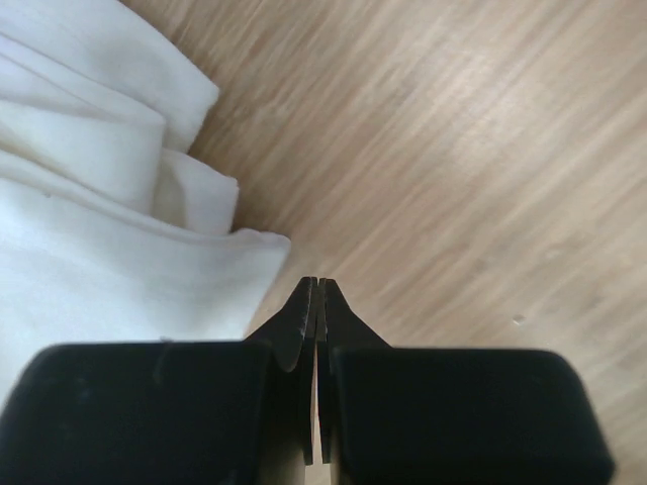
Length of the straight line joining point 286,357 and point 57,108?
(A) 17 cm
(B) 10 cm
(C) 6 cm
B
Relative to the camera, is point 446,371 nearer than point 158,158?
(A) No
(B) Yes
B
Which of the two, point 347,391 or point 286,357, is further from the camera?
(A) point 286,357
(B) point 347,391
A
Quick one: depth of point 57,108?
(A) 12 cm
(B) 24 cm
A
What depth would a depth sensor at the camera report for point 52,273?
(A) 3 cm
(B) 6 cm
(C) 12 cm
C
